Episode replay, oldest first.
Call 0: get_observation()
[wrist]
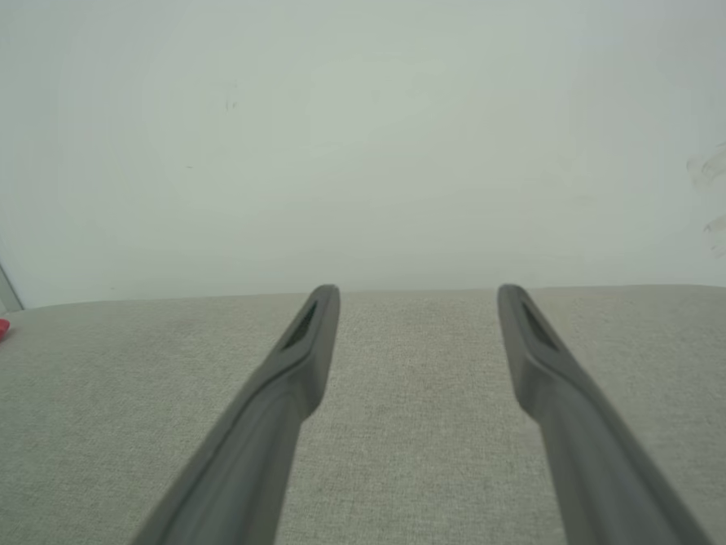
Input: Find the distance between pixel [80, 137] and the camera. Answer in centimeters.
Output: 75.9
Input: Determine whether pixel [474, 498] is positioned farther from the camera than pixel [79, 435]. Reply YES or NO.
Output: NO.
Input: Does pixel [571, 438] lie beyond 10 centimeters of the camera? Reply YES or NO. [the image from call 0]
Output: NO.
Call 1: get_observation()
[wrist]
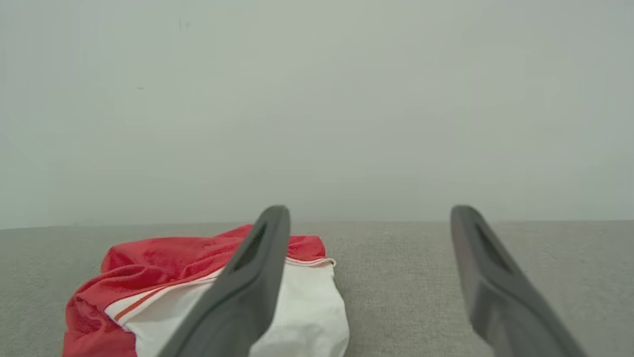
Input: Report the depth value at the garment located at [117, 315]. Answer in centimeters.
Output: 26.0
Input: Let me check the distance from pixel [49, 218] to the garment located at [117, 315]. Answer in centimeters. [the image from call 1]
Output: 74.9
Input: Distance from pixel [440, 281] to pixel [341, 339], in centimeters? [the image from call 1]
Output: 13.1
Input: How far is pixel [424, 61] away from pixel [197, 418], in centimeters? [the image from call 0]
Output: 53.1
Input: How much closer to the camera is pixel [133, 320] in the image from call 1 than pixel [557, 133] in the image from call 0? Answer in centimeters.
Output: 29.4
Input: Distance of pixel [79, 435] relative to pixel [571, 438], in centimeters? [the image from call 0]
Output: 39.1
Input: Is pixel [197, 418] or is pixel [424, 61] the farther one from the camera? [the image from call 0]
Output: pixel [424, 61]
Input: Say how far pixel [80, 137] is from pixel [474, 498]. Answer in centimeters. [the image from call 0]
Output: 86.7
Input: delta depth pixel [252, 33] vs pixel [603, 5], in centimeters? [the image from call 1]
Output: 14.2
